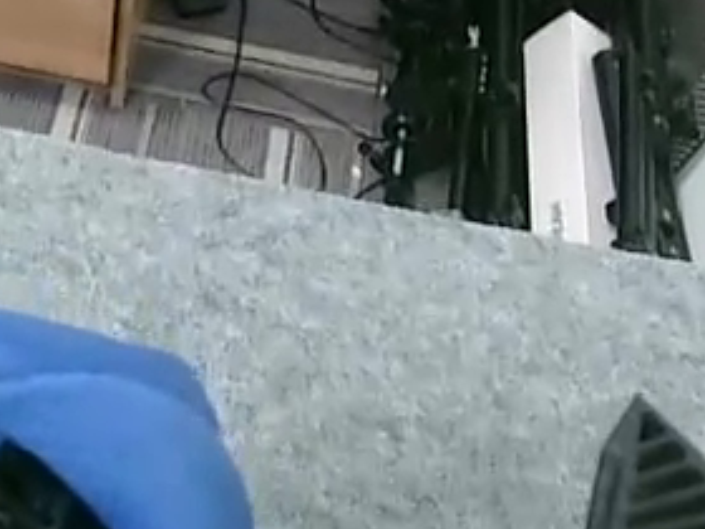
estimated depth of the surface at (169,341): 0.305 metres
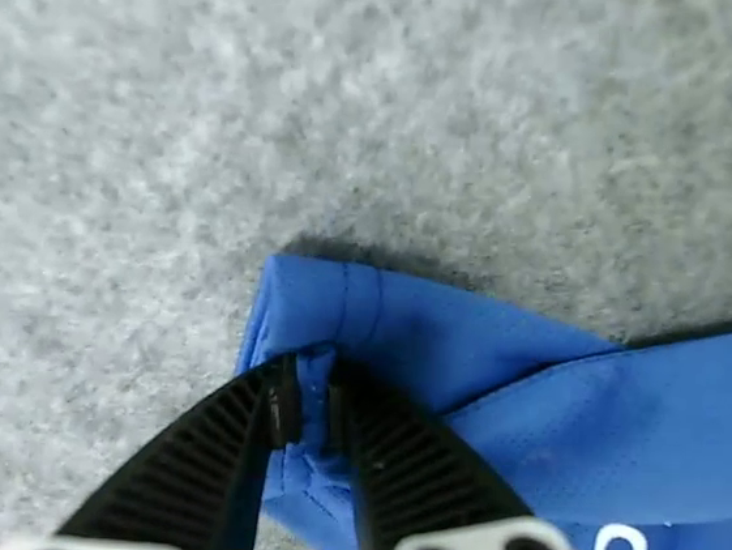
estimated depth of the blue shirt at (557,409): 0.114 metres
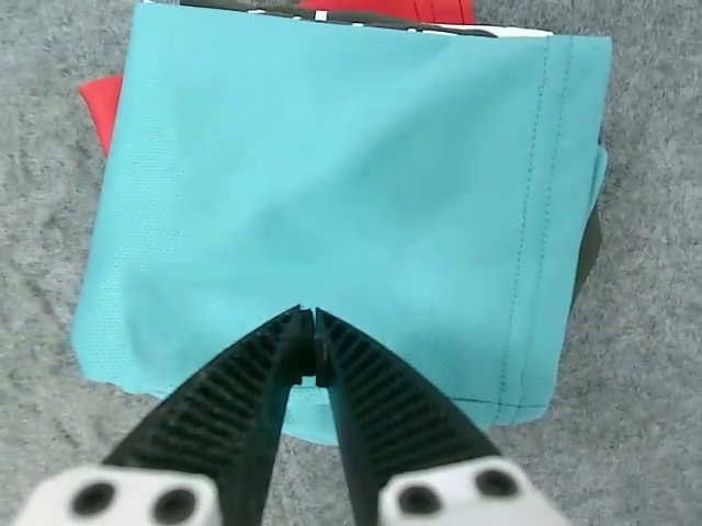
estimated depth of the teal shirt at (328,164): 0.167 metres
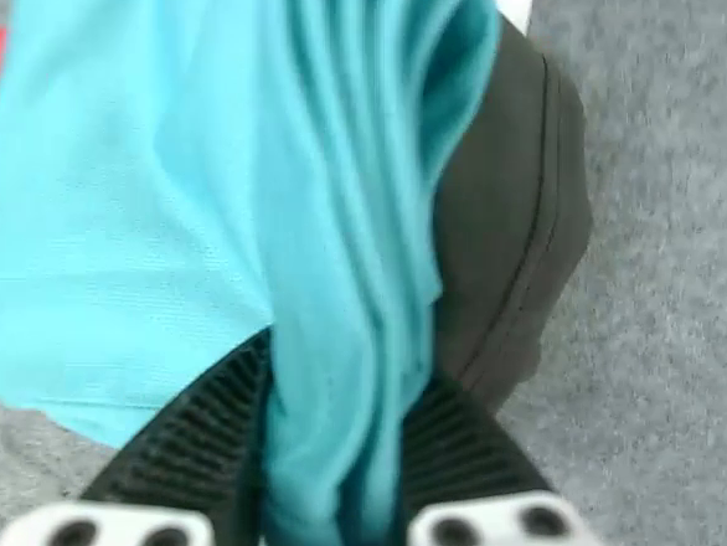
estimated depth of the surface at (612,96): 0.245 metres
